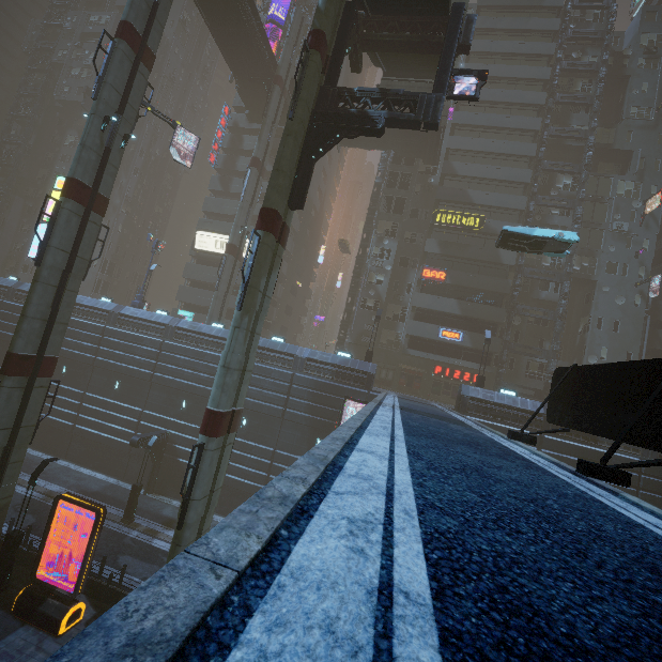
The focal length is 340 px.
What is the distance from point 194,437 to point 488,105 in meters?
45.0

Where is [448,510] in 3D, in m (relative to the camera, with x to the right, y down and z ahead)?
(1.00, 1.52, 2.90)

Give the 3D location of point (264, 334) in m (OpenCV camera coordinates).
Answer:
(-8.10, 0.40, 42.01)

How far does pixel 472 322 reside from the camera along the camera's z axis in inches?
1355

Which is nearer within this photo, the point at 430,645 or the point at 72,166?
the point at 430,645

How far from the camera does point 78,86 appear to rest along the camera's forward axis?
5073 centimetres

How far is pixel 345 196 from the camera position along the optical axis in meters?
79.6

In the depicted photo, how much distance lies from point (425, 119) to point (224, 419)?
16090mm

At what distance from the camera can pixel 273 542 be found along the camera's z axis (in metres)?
1.81

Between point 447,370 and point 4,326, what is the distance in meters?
43.7

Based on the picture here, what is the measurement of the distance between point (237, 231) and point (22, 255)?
4197 cm

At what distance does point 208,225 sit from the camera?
43675 millimetres

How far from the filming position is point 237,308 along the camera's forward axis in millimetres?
14462

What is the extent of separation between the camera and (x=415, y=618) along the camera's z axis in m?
1.45

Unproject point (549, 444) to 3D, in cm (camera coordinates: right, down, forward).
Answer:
(1469, 763, 2290)

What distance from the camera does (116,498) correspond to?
25.3m

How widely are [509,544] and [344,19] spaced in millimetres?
22797

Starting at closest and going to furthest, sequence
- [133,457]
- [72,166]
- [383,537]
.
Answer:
[383,537], [72,166], [133,457]

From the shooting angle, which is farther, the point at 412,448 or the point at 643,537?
the point at 412,448

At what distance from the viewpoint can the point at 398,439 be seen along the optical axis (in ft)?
19.7

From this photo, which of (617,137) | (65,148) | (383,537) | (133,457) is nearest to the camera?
(383,537)

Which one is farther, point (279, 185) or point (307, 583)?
point (279, 185)

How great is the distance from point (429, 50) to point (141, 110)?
1986 inches
